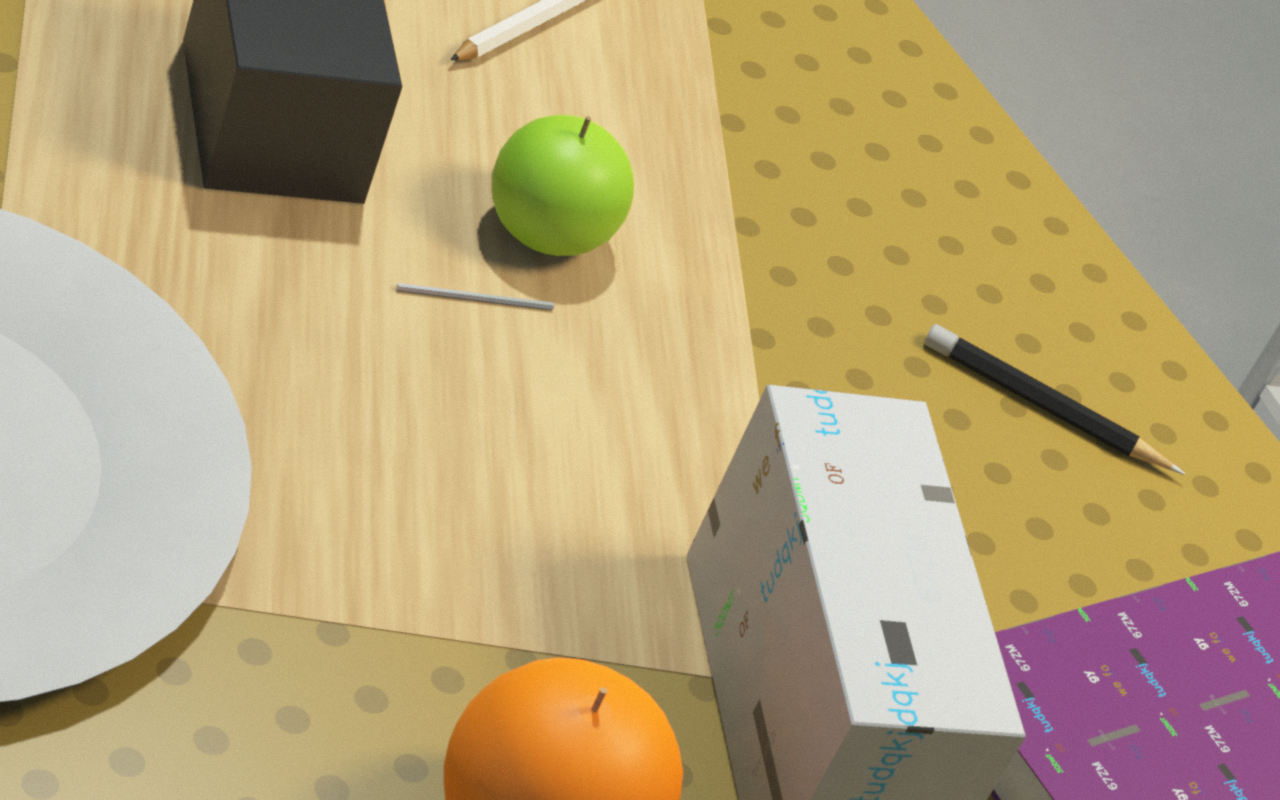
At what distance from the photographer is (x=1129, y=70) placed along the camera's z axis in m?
3.033

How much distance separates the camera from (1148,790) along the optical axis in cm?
112.8

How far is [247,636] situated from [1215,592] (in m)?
0.395

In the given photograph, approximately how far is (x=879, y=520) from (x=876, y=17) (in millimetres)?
461

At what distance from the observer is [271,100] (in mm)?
1215

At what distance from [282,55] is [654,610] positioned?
0.270 meters

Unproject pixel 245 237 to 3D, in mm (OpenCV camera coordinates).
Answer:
(-160, -66, 1230)

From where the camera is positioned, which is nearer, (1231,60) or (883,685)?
(883,685)

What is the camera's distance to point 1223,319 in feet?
9.152

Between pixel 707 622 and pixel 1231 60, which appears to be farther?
pixel 1231 60

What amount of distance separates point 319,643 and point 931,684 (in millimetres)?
224

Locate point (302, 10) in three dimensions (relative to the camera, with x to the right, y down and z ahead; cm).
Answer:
(-13.8, -15.9, 123.6)

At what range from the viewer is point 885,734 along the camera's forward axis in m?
1.015

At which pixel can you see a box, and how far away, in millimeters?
(291, 94), 1214 millimeters

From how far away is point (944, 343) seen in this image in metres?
1.307

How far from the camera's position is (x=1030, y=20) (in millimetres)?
3042

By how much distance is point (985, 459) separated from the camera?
127.4 cm
